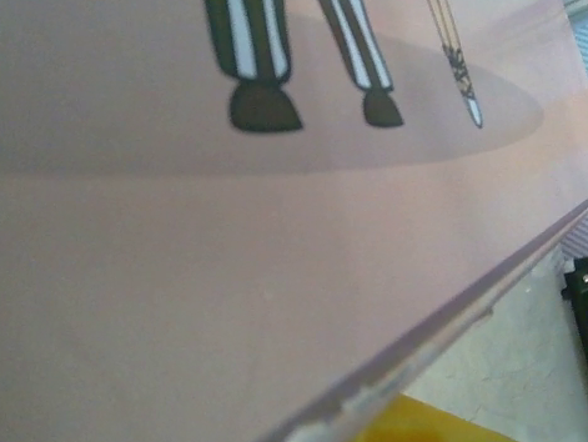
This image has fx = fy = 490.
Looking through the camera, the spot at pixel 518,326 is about 37.7 centimetres away.
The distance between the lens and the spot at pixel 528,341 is 38.8 centimetres.
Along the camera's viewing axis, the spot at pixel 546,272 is 49.8 centimetres out.
